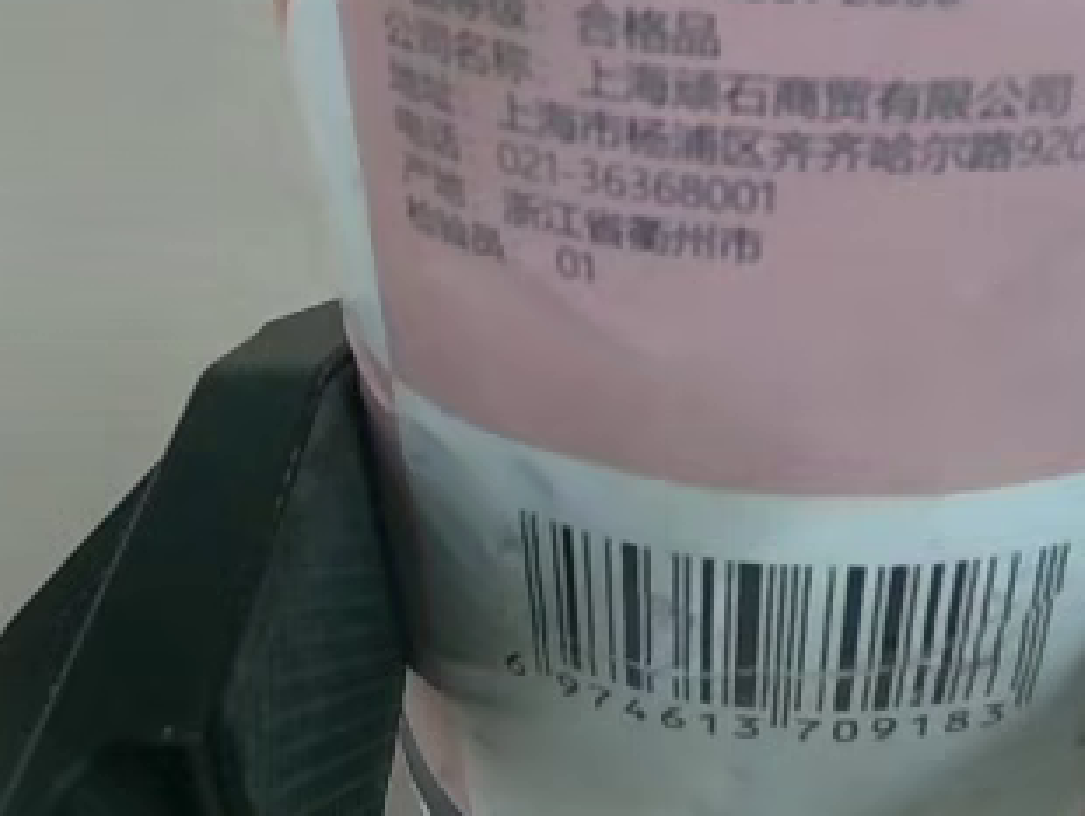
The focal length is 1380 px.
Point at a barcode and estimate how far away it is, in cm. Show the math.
Location: (785, 642)
Edges: (528, 613), (1045, 640)
Apparent size = √((1045 − 528)² + (640 − 613)²) = 518 px
Physical size ≈ 2.6 cm
Distance = focal length × physical size / apparent size = 1380 × 2.6 / 518 = 6.9 cm
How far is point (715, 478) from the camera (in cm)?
6.1
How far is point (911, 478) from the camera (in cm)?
6.0
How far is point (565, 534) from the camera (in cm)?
6.5
